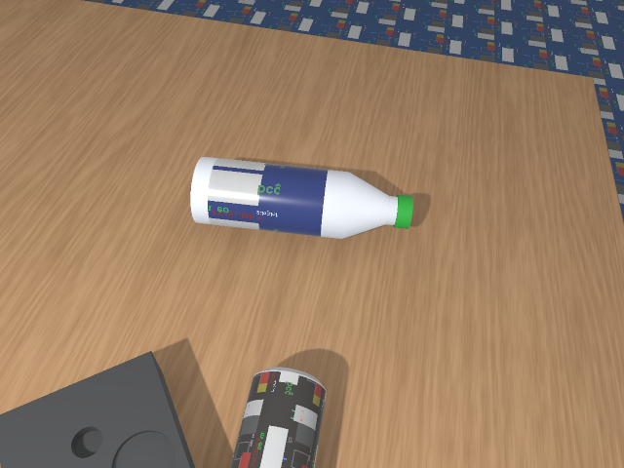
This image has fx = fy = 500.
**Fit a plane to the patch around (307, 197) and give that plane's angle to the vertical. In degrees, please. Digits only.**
55

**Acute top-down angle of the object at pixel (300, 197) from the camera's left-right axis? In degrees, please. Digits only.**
7

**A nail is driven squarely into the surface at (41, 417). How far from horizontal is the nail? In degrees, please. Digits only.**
90

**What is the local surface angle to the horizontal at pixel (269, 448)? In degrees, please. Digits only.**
4

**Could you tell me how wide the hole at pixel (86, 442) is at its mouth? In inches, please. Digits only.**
0.8

